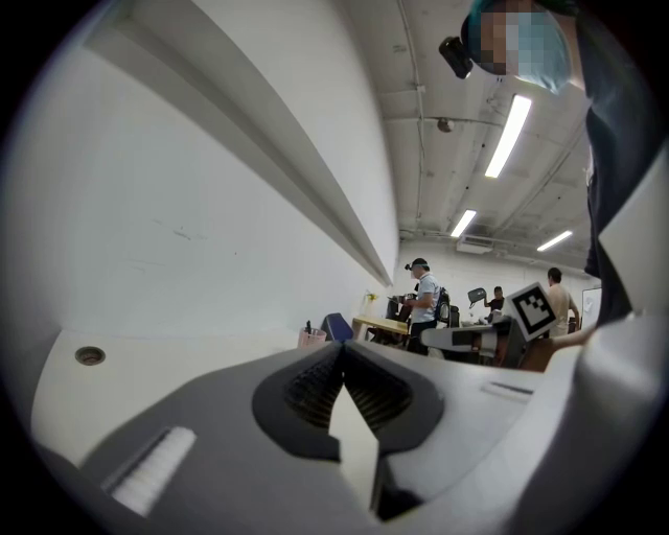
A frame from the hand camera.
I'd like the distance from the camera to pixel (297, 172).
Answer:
Its depth is about 66.4cm.
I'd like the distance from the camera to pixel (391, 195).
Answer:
Its depth is about 230.3cm.
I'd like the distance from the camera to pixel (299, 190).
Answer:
Its depth is about 71.6cm.
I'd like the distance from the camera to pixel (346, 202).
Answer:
Its depth is about 84.9cm.
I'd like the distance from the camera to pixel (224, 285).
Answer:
Its depth is about 43.7cm.
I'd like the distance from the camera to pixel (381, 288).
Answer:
Its depth is about 325.7cm.
